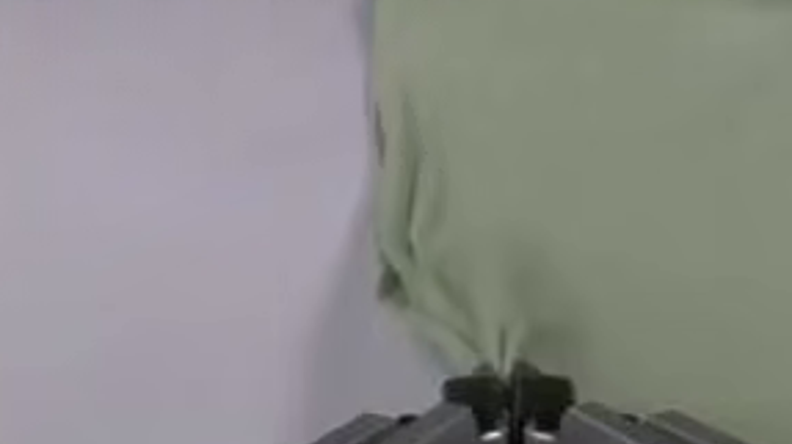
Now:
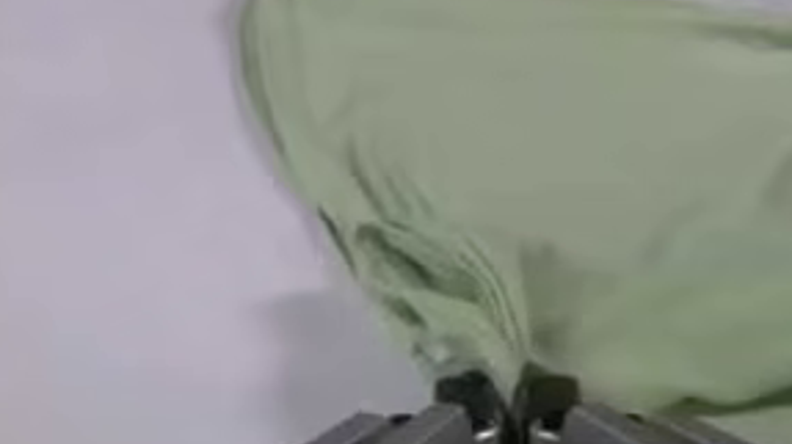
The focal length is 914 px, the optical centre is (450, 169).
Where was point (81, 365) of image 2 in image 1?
[305, 281]
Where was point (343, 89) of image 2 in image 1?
[453, 95]
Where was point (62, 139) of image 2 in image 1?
[262, 149]
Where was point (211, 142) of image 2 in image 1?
[363, 141]
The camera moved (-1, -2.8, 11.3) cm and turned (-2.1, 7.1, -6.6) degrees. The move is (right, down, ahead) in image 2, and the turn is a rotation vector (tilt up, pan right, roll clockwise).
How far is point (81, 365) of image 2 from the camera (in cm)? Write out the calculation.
In image 1: (305, 281)
Lens distortion: small
With the camera's turn undone = (305, 281) rotated by (2.1, -7.1, 6.6) degrees = (176, 225)
Parallax in y = 225 - 365 = -140 px
Pixels from centre = 225 - 169 = 56 px
Depth = (focal length × move down - pixels from centre × move ahead) / parallax = (914 × (-2.8) - 56 × 11.3) / (-140) = (-2559.2 - 632.8) / (-140) = -3192 / (-140) = 22.8 cm
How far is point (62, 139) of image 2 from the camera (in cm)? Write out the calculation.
In image 1: (262, 149)
Lens distortion: small
With the camera's turn undone = (262, 149) rotated by (2.1, -7.1, 6.6) degrees = (146, 85)
Parallax in x = 146 - 62 = 84 px
Pixels from centre = 146 - 450 = -304 px
Depth = (focal length × move right - pixels from centre × move ahead) / parallax = (914 × (-1) - (-304) × 11.3) / 84 = (-914 - (-3435.2)) / 84 = 2521.2 / 84 = 30.0 cm
